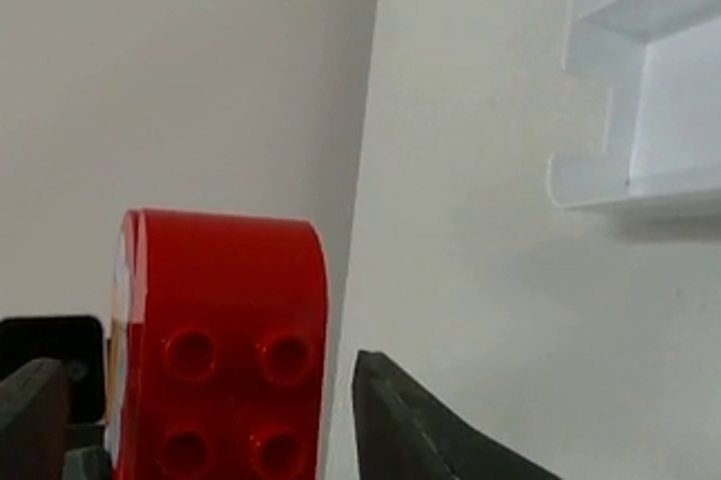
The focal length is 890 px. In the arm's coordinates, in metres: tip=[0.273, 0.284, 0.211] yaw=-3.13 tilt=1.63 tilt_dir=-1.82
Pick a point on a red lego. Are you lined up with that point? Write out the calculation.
Red lego: at (219, 295)
Spot straight below the gripper: (210, 372)
Gap right in the image: about 0.009 m
Gap up in the image: about 0.009 m
Image right, in the arm's axes = (cos(yaw), sin(yaw)) = (cos(-3.13), sin(-3.13)) = (-1.000, -0.012)
Image up, in the arm's axes = (-sin(yaw), cos(yaw)) = (0.012, -1.000)
Move = gap right * image right + gap up * image up = 0.009 * (-1.000, -0.012) + 0.009 * (0.012, -1.000) = (-0.009, -0.009) m
Target = tip + move = (0.273, 0.284) + (-0.009, -0.009) = (0.264, 0.275) m
Distance to move = sqrt((-0.009)^2 + (-0.009)^2) = 0.013 m
Lined up (within 0.02 m)? 0.013 < 0.02, so yes
